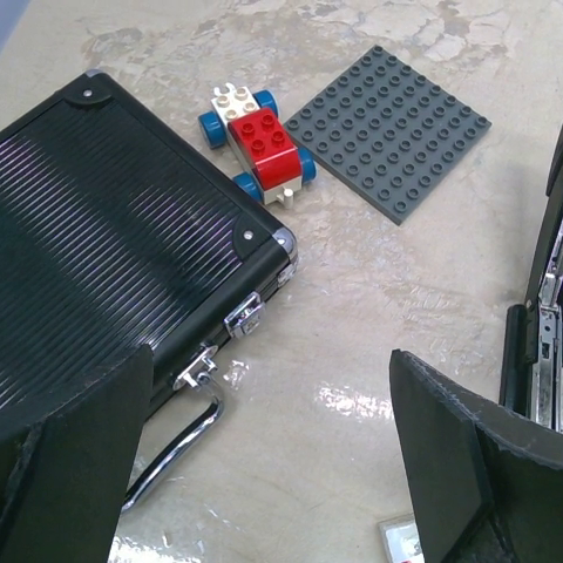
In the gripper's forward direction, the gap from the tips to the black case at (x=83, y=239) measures 12.6 cm.
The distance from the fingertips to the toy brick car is 20.7 cm.
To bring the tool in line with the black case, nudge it left.
